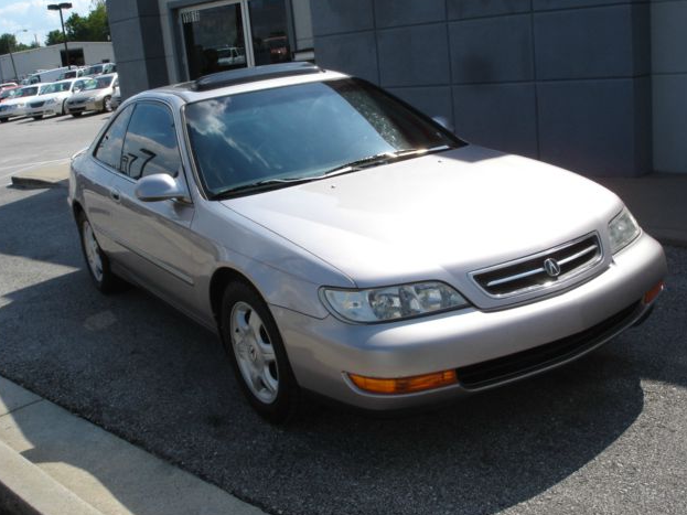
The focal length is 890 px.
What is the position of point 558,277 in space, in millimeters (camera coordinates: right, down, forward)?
(904, 83, 3732)

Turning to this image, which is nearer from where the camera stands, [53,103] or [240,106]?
[240,106]

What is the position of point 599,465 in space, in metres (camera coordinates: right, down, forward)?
(1.02, 0.83, 3.55)

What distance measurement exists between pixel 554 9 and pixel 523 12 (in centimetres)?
40

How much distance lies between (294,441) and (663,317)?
2.36 metres

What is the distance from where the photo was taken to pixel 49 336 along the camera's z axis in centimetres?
611

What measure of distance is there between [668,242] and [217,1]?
9905 millimetres

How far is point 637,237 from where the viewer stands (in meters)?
4.30

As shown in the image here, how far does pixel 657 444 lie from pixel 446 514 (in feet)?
3.24

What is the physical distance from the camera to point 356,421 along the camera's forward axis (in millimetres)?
4209

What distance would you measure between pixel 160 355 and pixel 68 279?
2.45m

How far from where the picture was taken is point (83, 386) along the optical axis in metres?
5.11

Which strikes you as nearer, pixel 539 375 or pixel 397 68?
pixel 539 375

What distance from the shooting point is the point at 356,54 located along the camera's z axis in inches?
446

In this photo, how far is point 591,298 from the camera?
3.73 metres

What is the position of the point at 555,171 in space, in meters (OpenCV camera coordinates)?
(1.11, -0.45, 4.66)

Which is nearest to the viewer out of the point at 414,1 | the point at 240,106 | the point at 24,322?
the point at 240,106

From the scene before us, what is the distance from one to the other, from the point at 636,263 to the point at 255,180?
1945mm

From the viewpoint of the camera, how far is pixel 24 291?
7391 mm

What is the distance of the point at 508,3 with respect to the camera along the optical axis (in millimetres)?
9391

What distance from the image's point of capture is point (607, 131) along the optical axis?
8.83 meters

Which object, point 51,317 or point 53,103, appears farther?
point 53,103

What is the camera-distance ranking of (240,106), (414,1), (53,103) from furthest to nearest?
(53,103) → (414,1) → (240,106)
